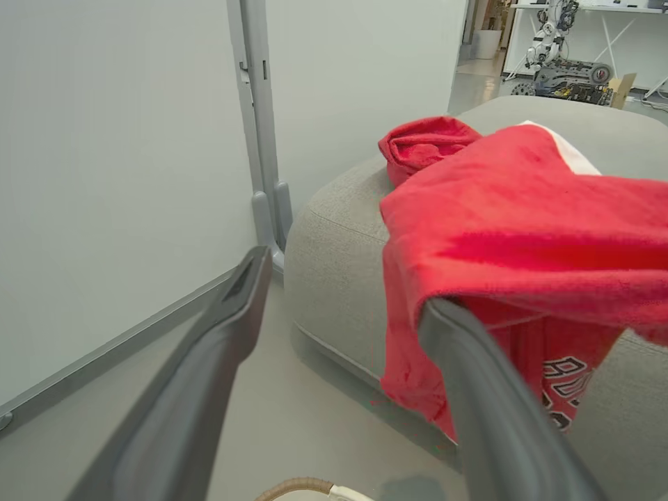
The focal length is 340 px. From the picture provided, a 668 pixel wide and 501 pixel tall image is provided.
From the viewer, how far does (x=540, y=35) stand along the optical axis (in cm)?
201.2

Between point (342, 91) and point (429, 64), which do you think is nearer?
point (342, 91)

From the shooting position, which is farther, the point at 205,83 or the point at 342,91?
the point at 342,91

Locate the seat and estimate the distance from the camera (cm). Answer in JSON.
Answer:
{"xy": [335, 229], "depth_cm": 45.9}

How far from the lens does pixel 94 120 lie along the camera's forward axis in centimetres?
43.7

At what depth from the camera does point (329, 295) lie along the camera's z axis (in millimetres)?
474

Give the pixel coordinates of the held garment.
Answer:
[545, 229]

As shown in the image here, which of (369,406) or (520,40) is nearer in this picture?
(369,406)

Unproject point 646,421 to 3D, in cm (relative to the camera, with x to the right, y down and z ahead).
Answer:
(27.4, 15.0, 29.4)

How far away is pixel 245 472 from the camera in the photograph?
1.572ft

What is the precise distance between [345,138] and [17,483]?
89.4 centimetres

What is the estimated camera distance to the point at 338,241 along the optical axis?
45.2 cm

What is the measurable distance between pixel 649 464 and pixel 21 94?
0.75m

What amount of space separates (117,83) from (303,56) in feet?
1.21

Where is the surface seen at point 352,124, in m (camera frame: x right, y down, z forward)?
(0.049, -0.330, 0.881)

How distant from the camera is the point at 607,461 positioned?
1.053 feet

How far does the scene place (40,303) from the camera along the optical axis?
462 millimetres

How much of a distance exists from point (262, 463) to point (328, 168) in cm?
65.4

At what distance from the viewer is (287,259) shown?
21.20 inches
